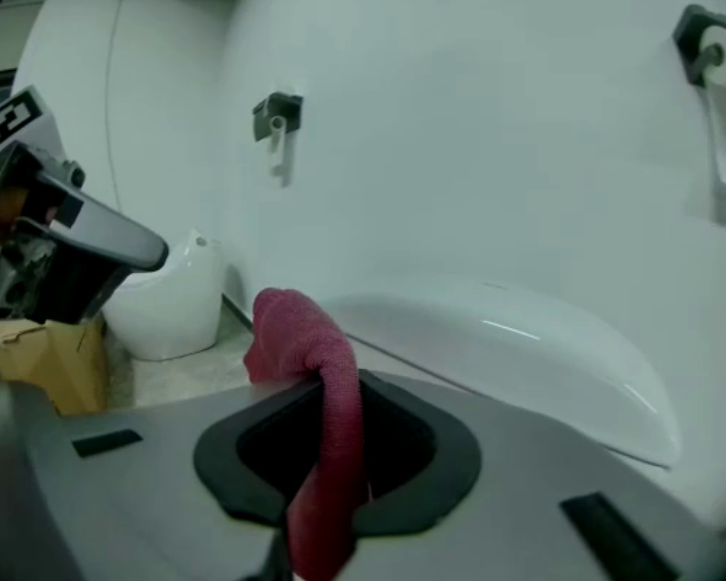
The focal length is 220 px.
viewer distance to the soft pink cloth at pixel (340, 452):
0.09 m.
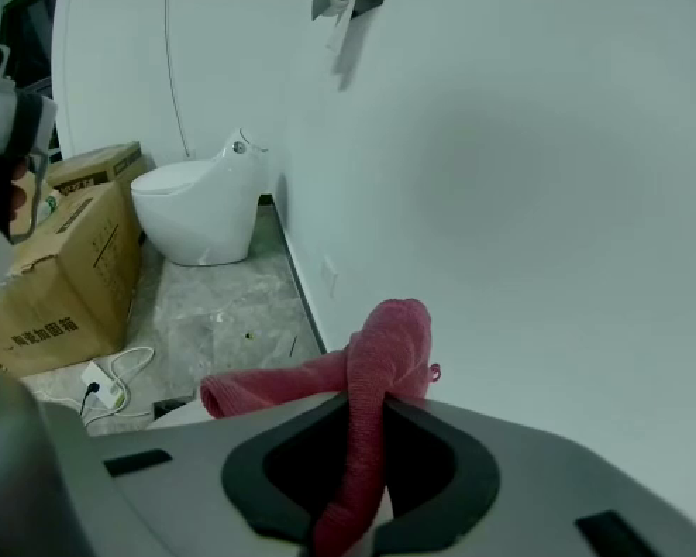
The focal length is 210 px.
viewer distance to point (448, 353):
0.25 m.
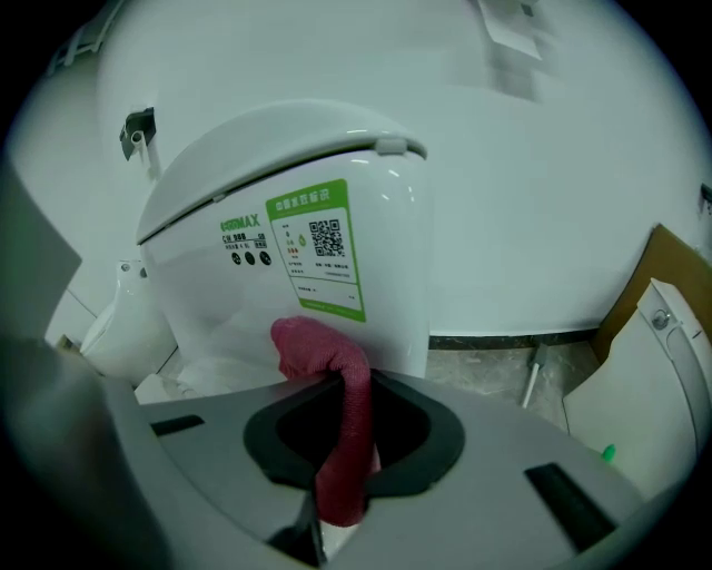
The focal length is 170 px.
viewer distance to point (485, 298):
0.41 m.
